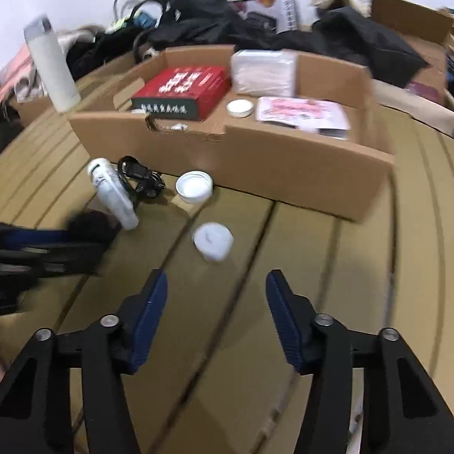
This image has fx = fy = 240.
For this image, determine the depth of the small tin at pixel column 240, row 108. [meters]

0.270 meters

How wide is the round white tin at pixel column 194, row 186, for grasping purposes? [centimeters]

3.1 centimeters

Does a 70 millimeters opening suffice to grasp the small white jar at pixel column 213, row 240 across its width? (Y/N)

Y

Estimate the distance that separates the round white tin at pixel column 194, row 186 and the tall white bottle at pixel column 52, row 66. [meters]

0.416 meters

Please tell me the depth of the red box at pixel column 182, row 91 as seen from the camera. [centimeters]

27.1 centimeters

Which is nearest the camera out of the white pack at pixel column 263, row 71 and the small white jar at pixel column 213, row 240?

The small white jar

